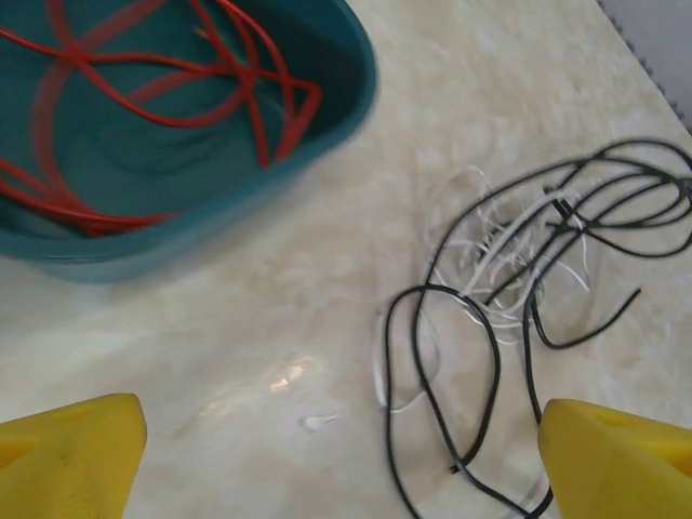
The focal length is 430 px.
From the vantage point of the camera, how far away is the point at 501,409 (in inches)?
8.55

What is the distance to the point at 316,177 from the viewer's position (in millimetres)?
222

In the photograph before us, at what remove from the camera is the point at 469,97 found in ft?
0.952

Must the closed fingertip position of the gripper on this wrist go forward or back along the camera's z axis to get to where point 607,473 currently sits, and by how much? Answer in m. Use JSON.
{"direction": "back", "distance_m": 0.021}

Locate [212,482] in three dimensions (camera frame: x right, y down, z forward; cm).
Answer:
(-4.8, 8.3, 16.0)

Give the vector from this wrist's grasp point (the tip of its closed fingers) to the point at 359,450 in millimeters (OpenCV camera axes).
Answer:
(8, 47, 90)

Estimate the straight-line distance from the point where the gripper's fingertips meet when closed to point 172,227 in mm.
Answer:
70

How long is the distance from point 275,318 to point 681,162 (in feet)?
1.277

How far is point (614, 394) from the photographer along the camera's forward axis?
0.249 m

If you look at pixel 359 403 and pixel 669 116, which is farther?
pixel 669 116

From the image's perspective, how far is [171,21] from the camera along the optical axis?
8.46 inches

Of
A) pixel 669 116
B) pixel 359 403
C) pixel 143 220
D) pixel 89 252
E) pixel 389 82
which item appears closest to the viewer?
pixel 89 252

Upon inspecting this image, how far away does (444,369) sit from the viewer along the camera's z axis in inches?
8.37

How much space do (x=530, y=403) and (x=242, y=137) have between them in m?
0.203

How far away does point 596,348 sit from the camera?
0.256 m

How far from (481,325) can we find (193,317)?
0.148 meters

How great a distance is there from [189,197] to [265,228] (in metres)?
0.037

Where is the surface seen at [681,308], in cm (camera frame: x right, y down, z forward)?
(24.5, 3.3, 30.0)

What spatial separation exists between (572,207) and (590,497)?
24.7 centimetres

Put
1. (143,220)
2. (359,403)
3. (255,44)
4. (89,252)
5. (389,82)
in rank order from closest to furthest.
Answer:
(89,252)
(143,220)
(359,403)
(255,44)
(389,82)

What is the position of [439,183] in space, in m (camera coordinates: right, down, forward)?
(0.060, -0.047, 0.253)

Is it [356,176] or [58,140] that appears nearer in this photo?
[58,140]

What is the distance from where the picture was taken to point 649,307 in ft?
0.943

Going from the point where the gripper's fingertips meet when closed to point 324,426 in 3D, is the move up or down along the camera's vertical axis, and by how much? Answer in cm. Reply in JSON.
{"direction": "down", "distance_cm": 3.6}

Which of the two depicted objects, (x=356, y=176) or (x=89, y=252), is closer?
(x=89, y=252)

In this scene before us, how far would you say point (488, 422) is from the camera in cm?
20.9

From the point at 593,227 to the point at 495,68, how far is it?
0.137m
